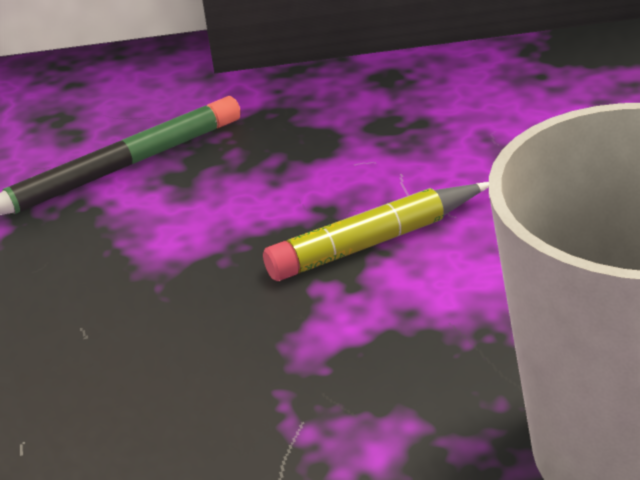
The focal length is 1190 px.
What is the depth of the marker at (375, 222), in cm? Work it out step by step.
Actual size ~ 1.2 cm
Edges: (371, 209), (383, 241)
Size in pixels = sqrt((383 - 371)**2 + (241 - 209)**2) = 34 px
Depth = focal length * actual size / size in pixels = 1190 * 1.2 / 34 = 42.0 cm
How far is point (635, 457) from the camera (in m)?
0.289
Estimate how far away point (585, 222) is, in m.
0.319
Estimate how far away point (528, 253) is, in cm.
26.4
